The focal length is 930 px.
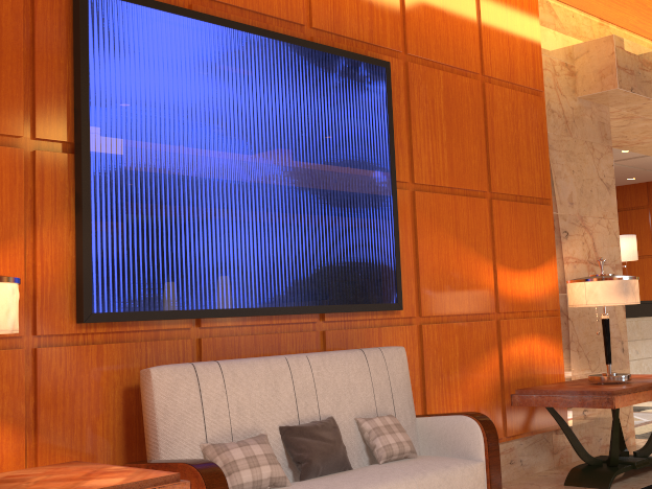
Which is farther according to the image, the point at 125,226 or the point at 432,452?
the point at 432,452

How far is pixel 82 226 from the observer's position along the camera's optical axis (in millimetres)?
3911

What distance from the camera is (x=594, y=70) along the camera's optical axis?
7010mm

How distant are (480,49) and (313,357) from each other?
2752 millimetres

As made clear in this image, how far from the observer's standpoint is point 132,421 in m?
4.06

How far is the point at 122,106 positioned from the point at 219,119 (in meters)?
0.53

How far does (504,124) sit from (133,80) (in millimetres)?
2971

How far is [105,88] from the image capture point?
159 inches

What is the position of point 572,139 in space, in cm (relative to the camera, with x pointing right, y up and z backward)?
(189, 81, -700)

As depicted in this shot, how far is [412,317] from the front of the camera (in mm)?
5444

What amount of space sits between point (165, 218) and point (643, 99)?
4.60 metres

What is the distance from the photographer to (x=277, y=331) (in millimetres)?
4704

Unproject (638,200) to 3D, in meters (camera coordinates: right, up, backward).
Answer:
(5.05, 0.71, -14.62)

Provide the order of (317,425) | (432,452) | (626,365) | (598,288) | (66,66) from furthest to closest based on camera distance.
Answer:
(626,365) → (598,288) → (432,452) → (317,425) → (66,66)

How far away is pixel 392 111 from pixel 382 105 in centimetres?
8

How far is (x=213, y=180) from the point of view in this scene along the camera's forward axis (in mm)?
4411

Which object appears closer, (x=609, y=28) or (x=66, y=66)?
(x=66, y=66)

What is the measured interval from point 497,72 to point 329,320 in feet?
7.81

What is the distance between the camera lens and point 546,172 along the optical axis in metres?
6.61

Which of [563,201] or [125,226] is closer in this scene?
[125,226]

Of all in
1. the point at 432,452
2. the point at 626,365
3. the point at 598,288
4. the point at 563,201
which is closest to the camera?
the point at 432,452

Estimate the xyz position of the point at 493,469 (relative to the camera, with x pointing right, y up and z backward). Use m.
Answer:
(0.83, -1.12, -4.59)

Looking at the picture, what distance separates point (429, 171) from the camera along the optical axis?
18.5 ft
